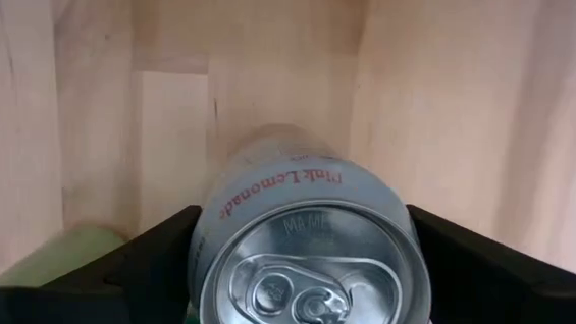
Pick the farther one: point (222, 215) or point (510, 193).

point (510, 193)

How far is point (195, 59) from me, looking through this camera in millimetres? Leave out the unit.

198

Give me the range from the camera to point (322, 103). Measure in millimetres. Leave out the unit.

212

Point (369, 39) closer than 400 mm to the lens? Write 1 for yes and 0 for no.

1

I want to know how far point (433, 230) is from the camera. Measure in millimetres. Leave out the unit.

87

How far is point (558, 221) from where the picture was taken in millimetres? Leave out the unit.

246

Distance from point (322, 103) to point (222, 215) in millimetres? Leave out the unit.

147

